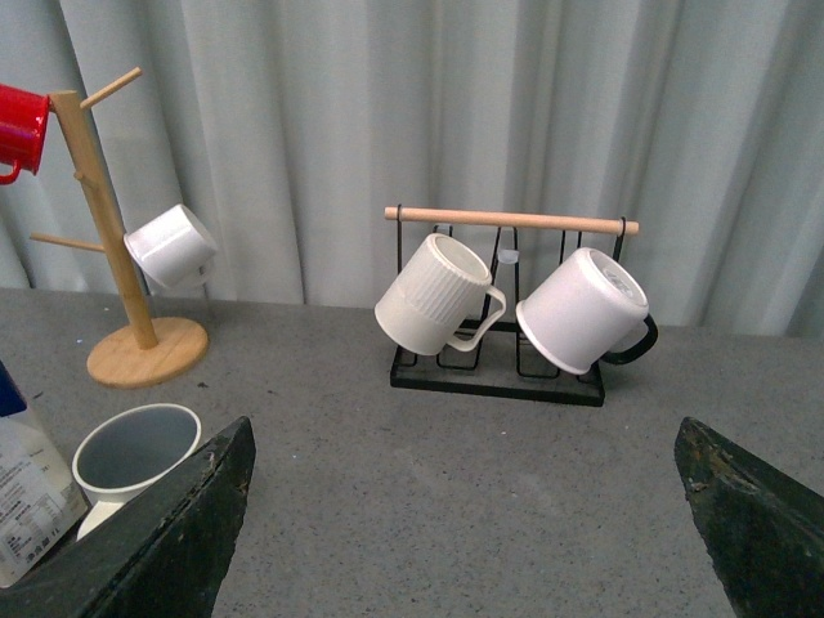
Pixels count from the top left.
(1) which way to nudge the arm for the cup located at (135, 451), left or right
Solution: left
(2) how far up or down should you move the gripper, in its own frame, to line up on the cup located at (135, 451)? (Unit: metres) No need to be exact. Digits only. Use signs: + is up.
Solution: -0.21
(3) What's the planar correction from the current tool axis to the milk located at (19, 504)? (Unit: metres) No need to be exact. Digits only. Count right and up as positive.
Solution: [-0.27, -0.20]
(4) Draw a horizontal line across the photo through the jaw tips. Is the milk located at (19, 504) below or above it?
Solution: below
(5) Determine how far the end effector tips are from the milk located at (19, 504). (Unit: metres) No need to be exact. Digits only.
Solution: 0.37
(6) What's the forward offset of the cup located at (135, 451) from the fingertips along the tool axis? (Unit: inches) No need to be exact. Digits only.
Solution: 8
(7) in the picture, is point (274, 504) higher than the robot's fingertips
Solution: no
